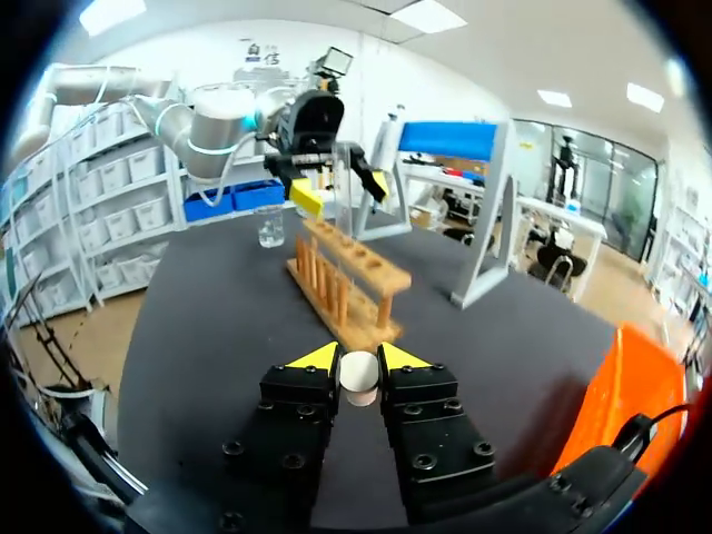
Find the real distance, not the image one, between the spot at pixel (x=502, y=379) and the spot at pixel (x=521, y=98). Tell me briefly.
Around 563 cm.

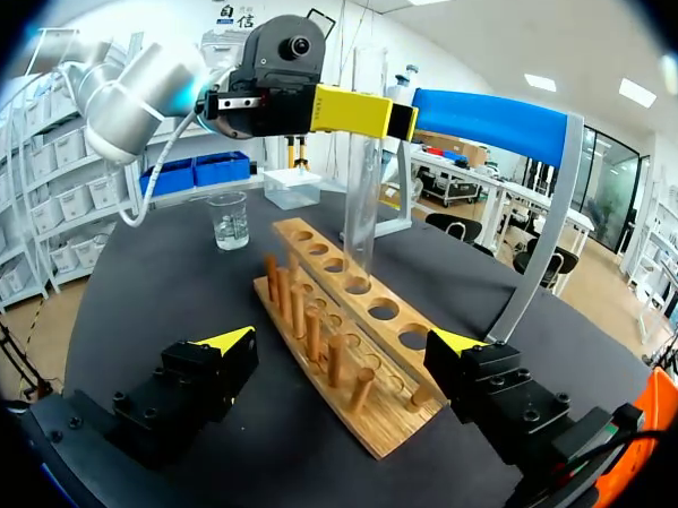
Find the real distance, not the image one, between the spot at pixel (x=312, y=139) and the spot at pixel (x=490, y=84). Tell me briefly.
Around 477 cm.

